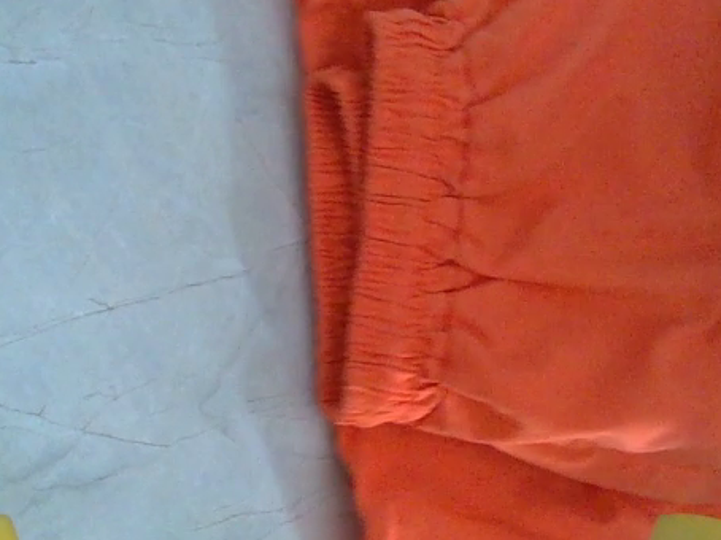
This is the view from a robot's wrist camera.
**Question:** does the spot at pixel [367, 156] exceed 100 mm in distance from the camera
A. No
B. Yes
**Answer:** B

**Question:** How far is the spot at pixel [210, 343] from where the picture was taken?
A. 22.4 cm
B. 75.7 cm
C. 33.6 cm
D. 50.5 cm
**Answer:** A

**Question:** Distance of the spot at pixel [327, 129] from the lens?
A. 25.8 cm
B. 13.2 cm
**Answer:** A

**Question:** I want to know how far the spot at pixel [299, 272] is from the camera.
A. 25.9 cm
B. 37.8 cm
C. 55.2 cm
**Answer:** A

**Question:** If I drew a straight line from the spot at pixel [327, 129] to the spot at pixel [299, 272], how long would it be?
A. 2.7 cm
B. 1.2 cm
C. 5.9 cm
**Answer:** C

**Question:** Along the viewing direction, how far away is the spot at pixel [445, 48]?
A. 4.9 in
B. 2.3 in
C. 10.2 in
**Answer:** C

